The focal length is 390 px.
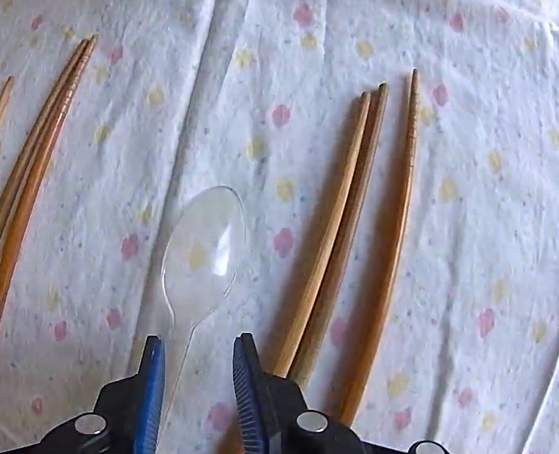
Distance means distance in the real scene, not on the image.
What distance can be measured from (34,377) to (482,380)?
0.192 metres

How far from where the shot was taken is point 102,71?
0.158 metres

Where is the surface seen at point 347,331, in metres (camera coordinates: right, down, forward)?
(0.026, 0.037, 0.139)

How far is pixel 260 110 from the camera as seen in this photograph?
0.151 meters

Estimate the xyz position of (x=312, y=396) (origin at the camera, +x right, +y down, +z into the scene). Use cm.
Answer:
(1.4, 6.2, 13.7)

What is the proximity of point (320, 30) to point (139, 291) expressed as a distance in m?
0.133

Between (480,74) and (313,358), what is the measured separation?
13.9 cm

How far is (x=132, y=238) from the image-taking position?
0.483 ft

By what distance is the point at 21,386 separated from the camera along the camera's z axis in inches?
5.55

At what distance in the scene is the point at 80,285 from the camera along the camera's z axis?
14.6 centimetres

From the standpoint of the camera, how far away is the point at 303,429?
77 millimetres

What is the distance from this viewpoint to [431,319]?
139 millimetres

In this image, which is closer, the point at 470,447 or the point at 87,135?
the point at 470,447

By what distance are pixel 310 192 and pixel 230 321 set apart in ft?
0.184

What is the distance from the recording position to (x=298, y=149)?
14.9cm

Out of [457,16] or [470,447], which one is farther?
[457,16]

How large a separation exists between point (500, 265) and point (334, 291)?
0.070 meters

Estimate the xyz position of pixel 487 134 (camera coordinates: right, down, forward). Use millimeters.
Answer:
(90, -39, 146)

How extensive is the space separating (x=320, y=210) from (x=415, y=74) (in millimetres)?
71

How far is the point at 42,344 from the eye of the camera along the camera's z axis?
14.3cm
